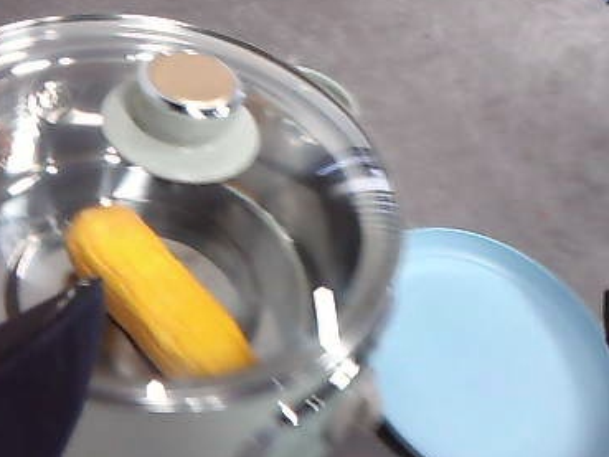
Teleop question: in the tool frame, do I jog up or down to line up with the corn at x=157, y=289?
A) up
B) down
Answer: B
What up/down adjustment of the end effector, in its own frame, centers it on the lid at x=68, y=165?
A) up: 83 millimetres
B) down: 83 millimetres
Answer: B
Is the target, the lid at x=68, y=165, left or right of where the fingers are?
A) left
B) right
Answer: A
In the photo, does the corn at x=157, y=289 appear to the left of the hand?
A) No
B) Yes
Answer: B
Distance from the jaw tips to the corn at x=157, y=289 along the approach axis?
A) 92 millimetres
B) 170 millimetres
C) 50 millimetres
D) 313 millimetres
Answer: B
